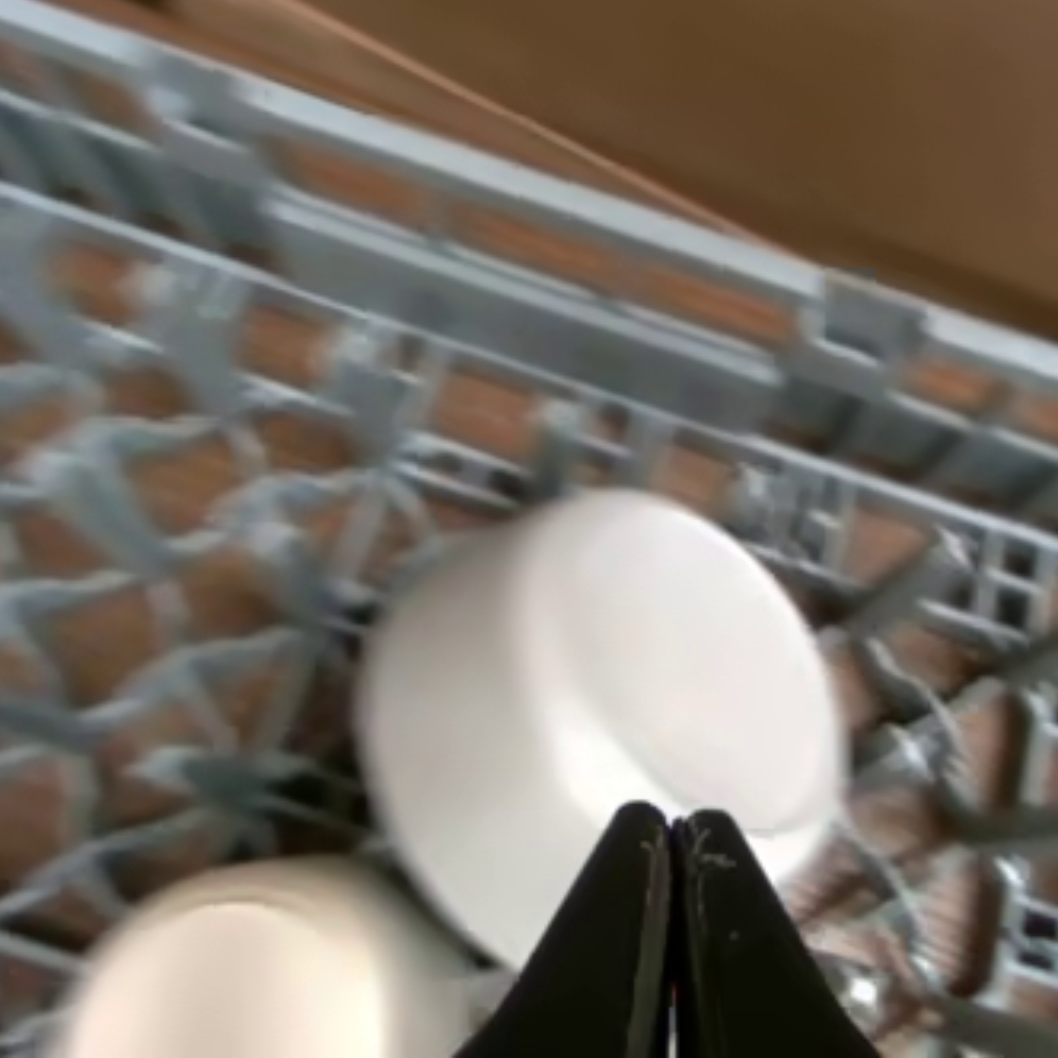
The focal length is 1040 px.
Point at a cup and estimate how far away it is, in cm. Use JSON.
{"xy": [243, 963], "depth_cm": 18.0}
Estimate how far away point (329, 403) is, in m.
0.319
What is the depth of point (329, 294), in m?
0.326
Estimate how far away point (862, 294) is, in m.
0.266
